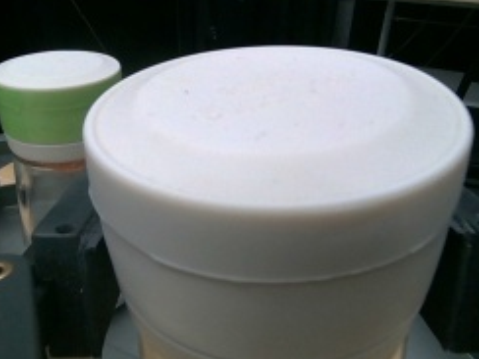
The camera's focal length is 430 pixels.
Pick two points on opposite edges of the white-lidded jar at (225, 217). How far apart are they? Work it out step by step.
Actual size: about 4.9 cm
Edges: (101, 217), (448, 217)
Size in the image = 448 - 101 = 347 px
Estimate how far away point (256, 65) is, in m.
0.079
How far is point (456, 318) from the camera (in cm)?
7.3
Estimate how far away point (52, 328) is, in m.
0.073
